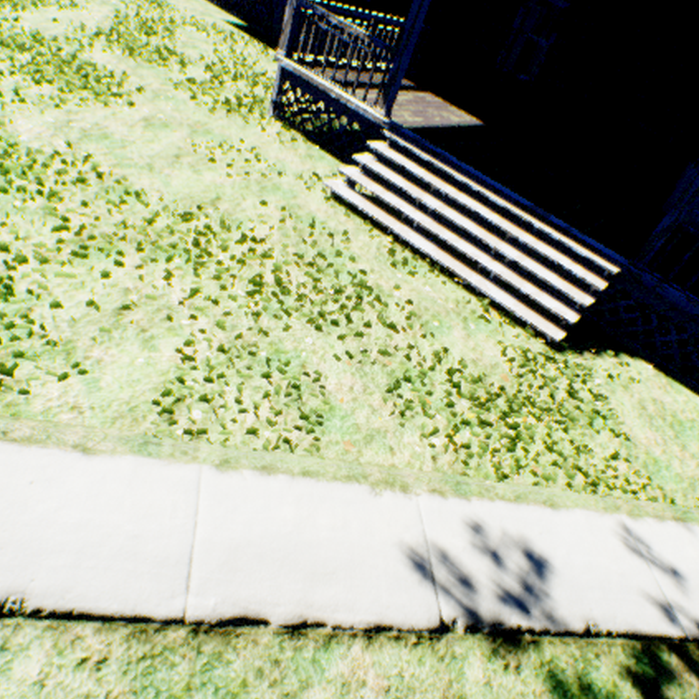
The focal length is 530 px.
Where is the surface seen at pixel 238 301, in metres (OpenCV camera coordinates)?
(-1.22, -0.51, 5.91)

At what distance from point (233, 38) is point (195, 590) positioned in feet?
50.6

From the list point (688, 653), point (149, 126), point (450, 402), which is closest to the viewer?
point (688, 653)

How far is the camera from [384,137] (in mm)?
9811

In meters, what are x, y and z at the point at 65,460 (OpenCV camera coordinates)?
(-1.98, 0.78, 3.66)

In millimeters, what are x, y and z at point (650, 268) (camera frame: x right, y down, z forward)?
(4731, -1244, 8363)

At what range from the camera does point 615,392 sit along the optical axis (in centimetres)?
707

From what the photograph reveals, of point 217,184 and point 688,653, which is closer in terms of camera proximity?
point 688,653

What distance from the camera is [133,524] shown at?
3.45 metres

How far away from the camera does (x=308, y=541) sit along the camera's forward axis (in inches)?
148

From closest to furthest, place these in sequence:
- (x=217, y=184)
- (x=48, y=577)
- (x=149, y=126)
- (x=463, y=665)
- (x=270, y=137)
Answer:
(x=48, y=577) → (x=463, y=665) → (x=217, y=184) → (x=149, y=126) → (x=270, y=137)

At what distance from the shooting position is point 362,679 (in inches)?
123

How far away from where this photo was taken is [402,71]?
9228 millimetres

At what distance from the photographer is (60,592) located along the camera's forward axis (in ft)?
9.84

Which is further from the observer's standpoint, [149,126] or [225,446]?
[149,126]

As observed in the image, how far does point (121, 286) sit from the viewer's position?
5.46 meters

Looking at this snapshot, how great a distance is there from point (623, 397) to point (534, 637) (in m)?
4.31

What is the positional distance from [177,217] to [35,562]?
15.7 feet

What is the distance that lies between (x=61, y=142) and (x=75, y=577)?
622cm

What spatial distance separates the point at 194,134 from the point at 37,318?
5463mm

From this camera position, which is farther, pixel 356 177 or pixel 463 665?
pixel 356 177

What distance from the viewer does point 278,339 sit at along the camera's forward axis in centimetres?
562

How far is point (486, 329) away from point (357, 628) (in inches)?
188
